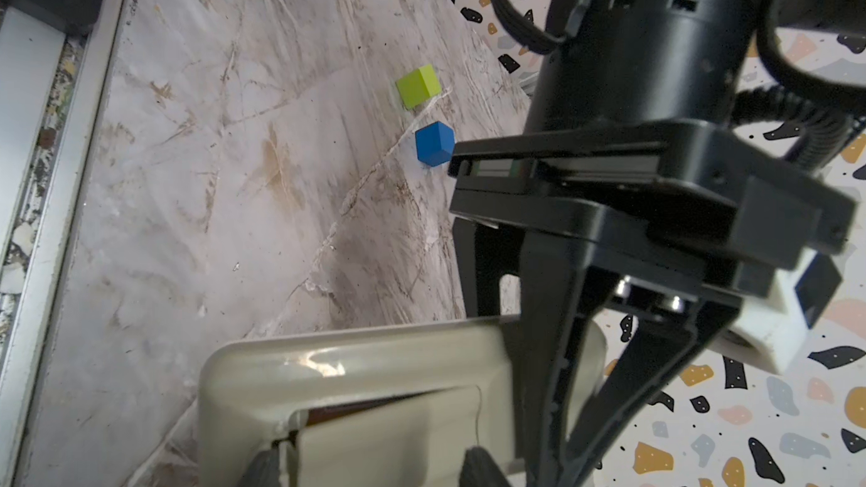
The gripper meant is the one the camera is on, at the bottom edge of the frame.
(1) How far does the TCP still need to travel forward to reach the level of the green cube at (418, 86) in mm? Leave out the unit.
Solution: 378
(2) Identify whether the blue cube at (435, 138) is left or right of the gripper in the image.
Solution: right
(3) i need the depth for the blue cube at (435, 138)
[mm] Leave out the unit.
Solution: 424
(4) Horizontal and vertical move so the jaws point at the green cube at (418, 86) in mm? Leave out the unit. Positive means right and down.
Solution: (50, -16)
